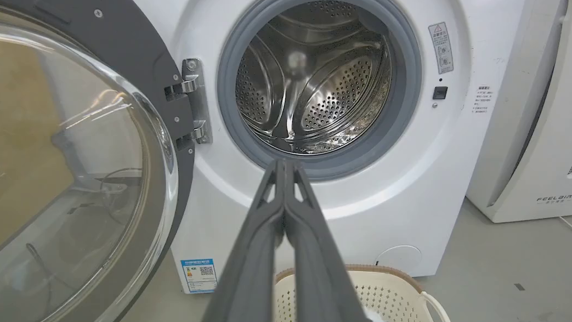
Question: Say the depth of point (x=490, y=51). Tell me briefly.
Answer: From where the picture was taken, point (x=490, y=51) is about 0.400 m away.

Question: Which is further into the scene, point (x=105, y=262) or point (x=364, y=17)? Tell me briefly.
Answer: For point (x=105, y=262) versus point (x=364, y=17), the deeper object is point (x=364, y=17).

Question: How far off is point (x=105, y=262) from point (x=490, y=51)? Tell me briefly.
Answer: A straight line from point (x=490, y=51) to point (x=105, y=262) would be 0.621 m long.

